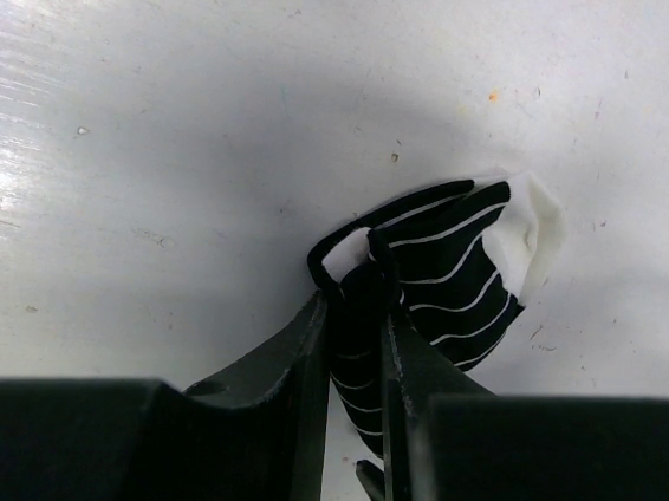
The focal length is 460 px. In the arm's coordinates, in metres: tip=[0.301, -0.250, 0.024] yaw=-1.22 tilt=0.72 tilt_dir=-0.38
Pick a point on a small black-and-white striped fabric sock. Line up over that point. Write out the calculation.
Small black-and-white striped fabric sock: at (455, 254)
Spot straight below the gripper: (358, 303)
Gap right in the image: about 0.032 m
Gap up in the image: about 0.015 m
Image right, in the arm's axes = (cos(yaw), sin(yaw)) = (cos(-1.22), sin(-1.22)) = (0.344, -0.939)
Image up, in the arm's axes = (-sin(yaw), cos(yaw)) = (0.939, 0.344)
Move = gap right * image right + gap up * image up = 0.032 * (0.344, -0.939) + 0.015 * (0.939, 0.344) = (0.025, -0.025) m
Goal = tip + move = (0.301, -0.250) + (0.025, -0.025) = (0.326, -0.275) m
Length of the move = sqrt(0.025^2 + (-0.025)^2) = 0.035 m
Lined up before the move (within 0.02 m)? 0.035 >= 0.02, so no
